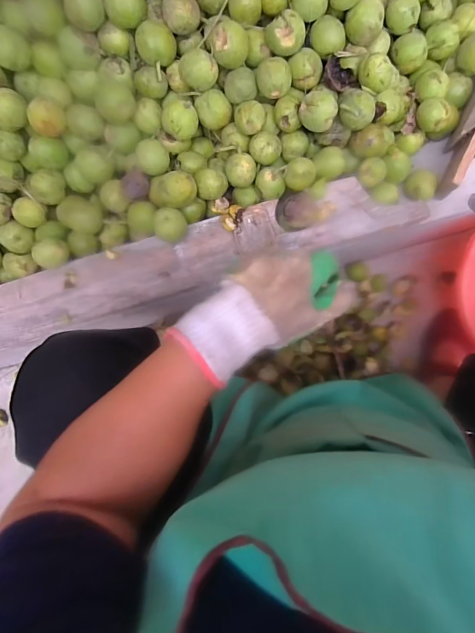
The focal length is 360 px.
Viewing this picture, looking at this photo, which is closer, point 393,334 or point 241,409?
point 241,409

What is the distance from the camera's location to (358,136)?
457mm

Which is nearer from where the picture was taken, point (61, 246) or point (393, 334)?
point (61, 246)

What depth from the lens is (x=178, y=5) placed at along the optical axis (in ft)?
1.405

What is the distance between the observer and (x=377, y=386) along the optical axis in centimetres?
56.2

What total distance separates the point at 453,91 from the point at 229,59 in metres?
0.318

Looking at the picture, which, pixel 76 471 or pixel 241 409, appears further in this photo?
pixel 241 409

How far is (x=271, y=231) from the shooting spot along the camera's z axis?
494 mm

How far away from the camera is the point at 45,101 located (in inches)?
17.85

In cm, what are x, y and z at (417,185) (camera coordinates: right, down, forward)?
(26.0, -18.8, 48.8)

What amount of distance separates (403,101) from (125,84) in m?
0.365

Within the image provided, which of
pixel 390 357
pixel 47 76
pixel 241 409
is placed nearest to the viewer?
pixel 241 409

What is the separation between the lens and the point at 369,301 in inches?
27.53

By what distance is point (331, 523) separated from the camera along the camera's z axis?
19.0 centimetres

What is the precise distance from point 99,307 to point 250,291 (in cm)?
31.5

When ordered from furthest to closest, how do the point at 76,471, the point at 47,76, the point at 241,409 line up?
the point at 47,76 → the point at 241,409 → the point at 76,471

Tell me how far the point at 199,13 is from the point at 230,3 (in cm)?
4.1

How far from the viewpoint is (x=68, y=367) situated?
0.375 metres

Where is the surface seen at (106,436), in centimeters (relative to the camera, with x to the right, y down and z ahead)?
(-9.4, 8.7, 28.5)

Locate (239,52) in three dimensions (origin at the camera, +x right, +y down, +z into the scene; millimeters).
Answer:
(5, -326, 434)

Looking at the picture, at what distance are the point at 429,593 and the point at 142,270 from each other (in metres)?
0.462

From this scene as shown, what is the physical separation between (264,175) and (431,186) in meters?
0.238

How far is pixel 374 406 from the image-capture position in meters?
0.494
